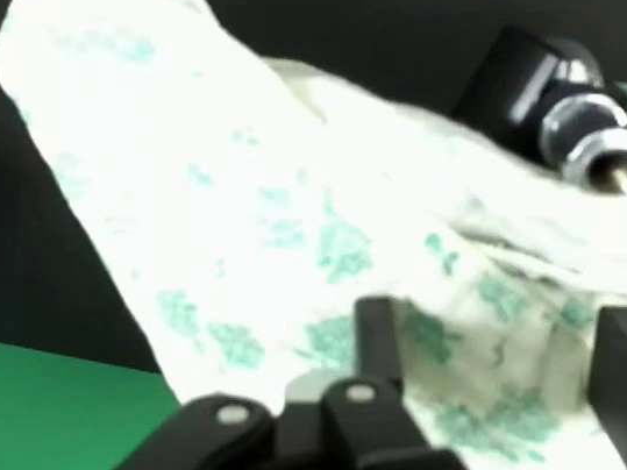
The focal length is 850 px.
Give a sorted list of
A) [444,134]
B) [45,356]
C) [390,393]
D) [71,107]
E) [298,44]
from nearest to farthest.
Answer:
1. [390,393]
2. [444,134]
3. [71,107]
4. [298,44]
5. [45,356]

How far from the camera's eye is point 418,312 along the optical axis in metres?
0.16

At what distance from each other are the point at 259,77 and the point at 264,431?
0.07 metres

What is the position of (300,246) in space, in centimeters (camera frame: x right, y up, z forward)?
(-0.2, -0.2, 16.5)

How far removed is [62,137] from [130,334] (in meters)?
0.29

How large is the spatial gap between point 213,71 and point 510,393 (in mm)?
84

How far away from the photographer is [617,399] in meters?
0.15

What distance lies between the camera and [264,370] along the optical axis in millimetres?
179

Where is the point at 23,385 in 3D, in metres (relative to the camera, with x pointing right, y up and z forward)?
(-0.153, -0.080, 0.456)

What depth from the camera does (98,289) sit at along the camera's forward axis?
0.44m

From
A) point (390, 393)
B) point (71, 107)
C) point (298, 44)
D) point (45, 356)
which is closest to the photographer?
point (390, 393)

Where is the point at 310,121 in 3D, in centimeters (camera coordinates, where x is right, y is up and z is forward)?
(-0.1, 2.1, 15.7)

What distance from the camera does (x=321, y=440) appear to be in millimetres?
121

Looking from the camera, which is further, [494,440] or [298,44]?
[298,44]

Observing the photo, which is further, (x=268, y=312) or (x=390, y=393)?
(x=268, y=312)

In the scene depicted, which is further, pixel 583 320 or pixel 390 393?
pixel 583 320

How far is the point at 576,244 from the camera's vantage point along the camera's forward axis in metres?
0.15

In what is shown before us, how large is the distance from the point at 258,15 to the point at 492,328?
0.681 feet

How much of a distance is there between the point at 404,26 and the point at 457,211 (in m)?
0.19

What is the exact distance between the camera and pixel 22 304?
45.3 cm

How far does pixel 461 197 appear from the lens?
0.502 feet

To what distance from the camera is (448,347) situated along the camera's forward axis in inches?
6.39

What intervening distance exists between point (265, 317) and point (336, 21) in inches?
7.26
